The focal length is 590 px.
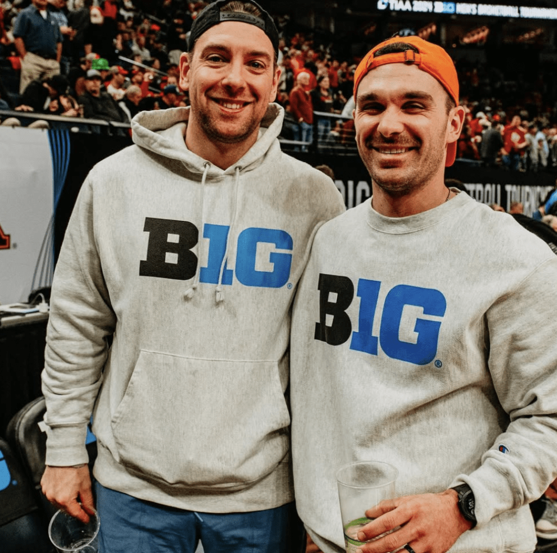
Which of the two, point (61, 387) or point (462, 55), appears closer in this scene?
point (61, 387)

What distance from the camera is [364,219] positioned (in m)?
1.38

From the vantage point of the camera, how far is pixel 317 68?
15453 mm

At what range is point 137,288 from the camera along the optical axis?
1.44m

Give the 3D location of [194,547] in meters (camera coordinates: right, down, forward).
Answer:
(-0.21, 0.68, 1.49)

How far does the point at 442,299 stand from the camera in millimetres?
1192

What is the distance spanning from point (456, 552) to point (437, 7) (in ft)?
77.9

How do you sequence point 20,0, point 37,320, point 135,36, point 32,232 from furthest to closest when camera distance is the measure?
point 135,36 > point 20,0 > point 32,232 > point 37,320

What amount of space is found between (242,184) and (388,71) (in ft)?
1.46

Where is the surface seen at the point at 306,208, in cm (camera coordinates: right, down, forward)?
(7, -18, 152)

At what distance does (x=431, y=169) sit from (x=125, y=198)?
2.43 feet

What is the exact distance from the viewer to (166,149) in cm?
149

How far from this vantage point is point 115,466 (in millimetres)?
1488

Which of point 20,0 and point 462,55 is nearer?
point 20,0

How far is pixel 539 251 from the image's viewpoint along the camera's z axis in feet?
3.79

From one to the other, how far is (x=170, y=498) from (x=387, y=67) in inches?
44.0

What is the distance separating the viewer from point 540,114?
2281 centimetres

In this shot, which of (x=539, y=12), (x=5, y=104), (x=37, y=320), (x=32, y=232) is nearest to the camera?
(x=37, y=320)

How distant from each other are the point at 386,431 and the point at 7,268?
372 centimetres

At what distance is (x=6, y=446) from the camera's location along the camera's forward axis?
2.56 m

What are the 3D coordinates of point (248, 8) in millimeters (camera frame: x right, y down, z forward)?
(-73, -658, 1455)

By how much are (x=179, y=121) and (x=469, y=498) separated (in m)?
1.18

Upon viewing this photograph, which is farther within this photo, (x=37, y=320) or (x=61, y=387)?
(x=37, y=320)
